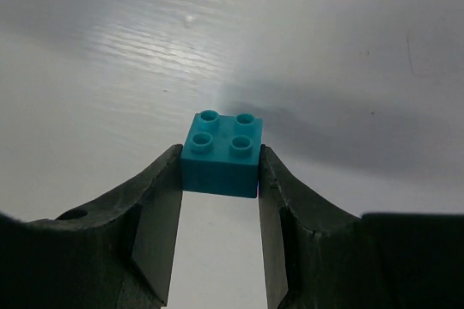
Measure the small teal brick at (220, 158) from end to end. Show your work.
Real size: about 3.3 cm
Edge pixels: (217, 193), (224, 116)
Size in pixels = sqrt((224 - 217)^2 + (193 - 116)^2) = 77 px
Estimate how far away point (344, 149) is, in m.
0.18
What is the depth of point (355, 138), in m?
0.17
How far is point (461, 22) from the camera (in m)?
0.15
